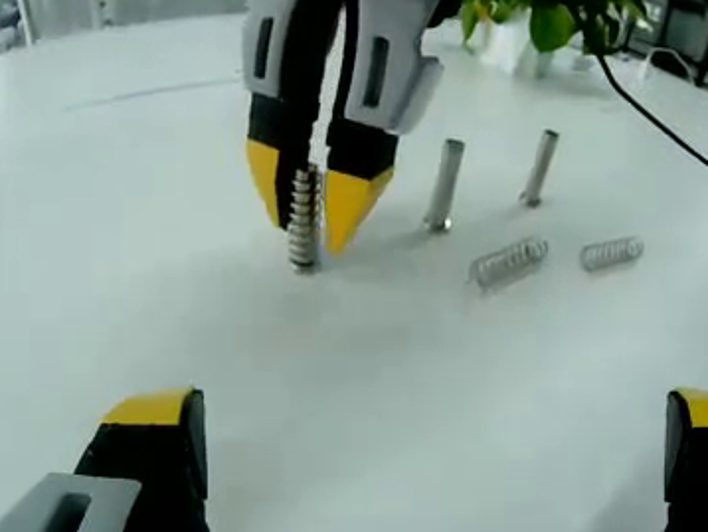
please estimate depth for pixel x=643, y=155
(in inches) Approximately 16.1 in.
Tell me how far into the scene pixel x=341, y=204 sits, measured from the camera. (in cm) Approximately 17.3 cm.
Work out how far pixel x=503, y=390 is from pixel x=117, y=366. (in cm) Approximately 16.9 cm.
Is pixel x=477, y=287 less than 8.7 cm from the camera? Nope.
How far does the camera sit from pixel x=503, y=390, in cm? Approximately 16.8 cm.
